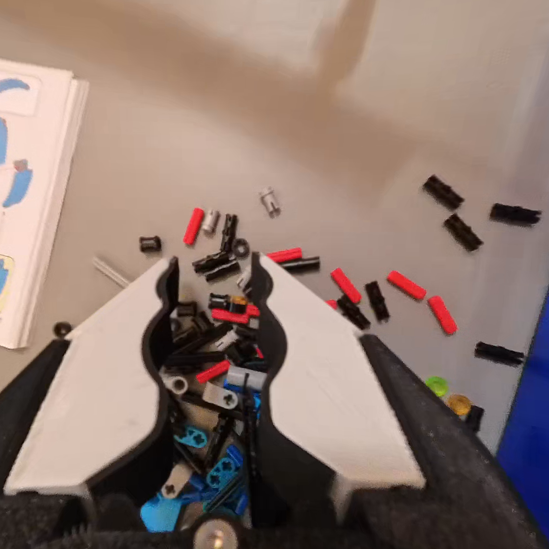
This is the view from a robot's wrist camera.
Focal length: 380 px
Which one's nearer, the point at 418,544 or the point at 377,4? The point at 418,544
